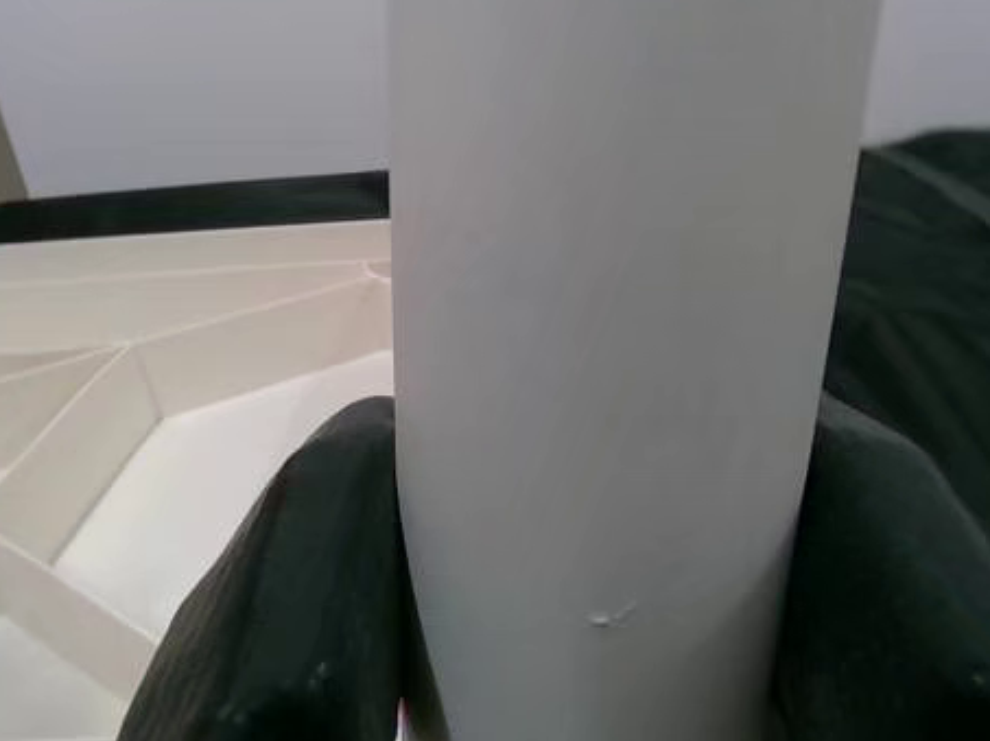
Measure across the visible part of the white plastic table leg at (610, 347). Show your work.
True size: about 3.1 cm
Edges: (396, 347), (824, 347)
Size in the image = 824 - 396 = 428 px
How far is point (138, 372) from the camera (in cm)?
31.5
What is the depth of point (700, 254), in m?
0.057
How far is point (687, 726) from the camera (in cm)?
6.9
